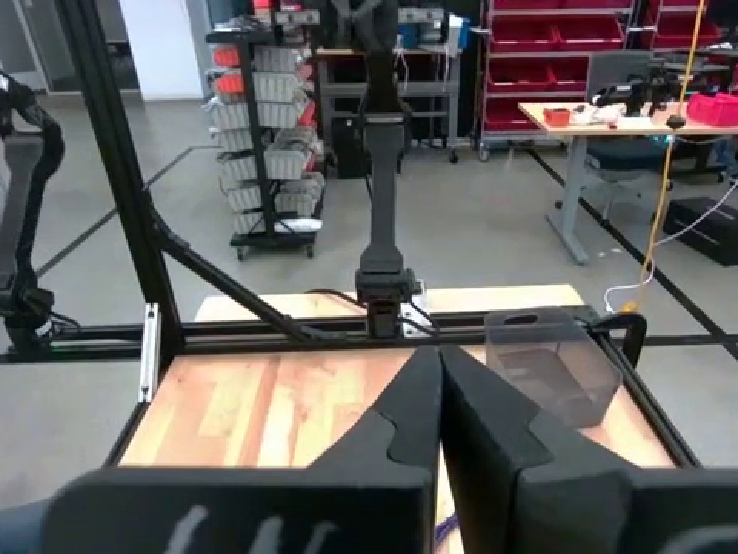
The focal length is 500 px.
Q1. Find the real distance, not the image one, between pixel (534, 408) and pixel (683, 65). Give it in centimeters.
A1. 348 cm.

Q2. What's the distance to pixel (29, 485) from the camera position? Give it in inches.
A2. 61 in.

